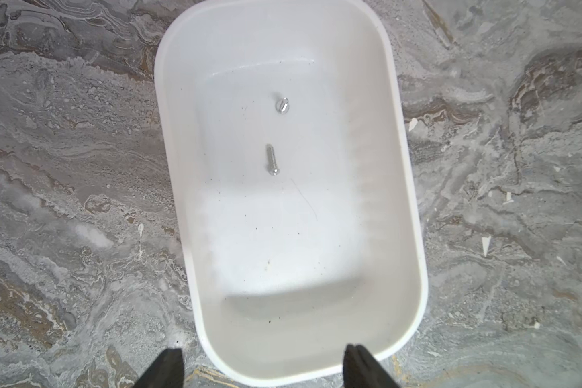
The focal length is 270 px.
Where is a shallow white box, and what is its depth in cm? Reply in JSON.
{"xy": [303, 243], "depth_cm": 24.1}
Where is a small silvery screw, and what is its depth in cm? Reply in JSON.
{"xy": [282, 106], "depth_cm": 23.5}
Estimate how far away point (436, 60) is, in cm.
25.4
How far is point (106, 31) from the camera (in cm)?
23.0
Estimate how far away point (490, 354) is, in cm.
25.9
